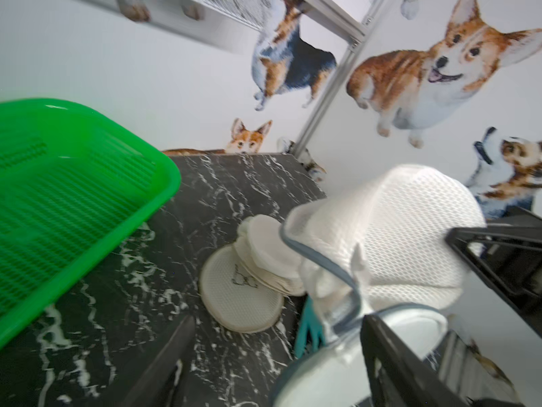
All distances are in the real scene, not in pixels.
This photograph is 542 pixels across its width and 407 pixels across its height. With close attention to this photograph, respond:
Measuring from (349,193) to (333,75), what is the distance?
702 millimetres

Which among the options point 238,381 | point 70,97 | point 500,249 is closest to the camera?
point 500,249

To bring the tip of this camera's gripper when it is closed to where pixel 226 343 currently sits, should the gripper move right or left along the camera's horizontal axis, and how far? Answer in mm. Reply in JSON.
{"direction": "left", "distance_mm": 73}

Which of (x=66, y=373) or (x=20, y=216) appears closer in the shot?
(x=66, y=373)

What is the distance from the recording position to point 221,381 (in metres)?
0.327

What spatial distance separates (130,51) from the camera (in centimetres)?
40.9

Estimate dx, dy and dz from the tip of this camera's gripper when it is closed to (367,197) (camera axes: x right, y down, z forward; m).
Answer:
(0.074, -0.053, 0.083)

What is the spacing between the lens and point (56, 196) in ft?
1.278

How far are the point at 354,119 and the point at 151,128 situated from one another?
0.609 meters

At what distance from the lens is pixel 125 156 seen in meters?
0.446

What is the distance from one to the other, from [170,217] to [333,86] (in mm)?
654

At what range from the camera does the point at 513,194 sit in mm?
501

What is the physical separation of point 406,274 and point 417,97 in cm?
60.2

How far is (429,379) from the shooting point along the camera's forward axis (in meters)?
0.064

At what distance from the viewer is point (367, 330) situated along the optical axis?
0.303ft

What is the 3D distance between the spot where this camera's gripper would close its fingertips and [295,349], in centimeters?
35.4

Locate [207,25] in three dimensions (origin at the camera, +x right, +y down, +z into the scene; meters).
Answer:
(-0.125, -0.332, 0.452)

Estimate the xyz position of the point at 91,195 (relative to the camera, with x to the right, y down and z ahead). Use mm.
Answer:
(-318, -13, 418)

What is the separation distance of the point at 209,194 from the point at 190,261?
0.581 feet

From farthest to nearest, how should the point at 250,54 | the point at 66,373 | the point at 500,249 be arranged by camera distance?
the point at 250,54, the point at 66,373, the point at 500,249

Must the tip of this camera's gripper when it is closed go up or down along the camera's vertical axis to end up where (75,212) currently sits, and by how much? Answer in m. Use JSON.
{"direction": "up", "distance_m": 0.035}

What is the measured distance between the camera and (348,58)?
715 mm

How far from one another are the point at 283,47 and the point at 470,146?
527 mm

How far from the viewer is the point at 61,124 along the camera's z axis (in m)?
0.401

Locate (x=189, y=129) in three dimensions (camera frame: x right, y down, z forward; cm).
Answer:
(-20.9, -18.1, 59.4)

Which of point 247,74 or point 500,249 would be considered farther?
point 247,74

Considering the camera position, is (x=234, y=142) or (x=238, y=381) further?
(x=234, y=142)
